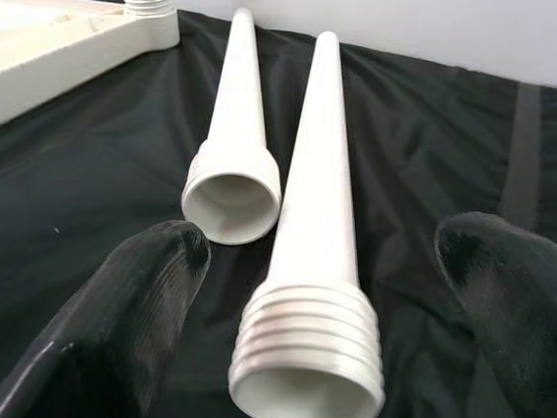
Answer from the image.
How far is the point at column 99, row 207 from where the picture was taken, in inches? about 7.8 inches
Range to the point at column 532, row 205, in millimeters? about 208 millimeters
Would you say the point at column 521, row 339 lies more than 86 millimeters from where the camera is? no
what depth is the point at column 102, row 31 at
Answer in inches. about 14.7 inches
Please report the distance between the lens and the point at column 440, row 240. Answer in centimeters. about 9.7 centimeters
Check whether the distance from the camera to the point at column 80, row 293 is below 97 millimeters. yes
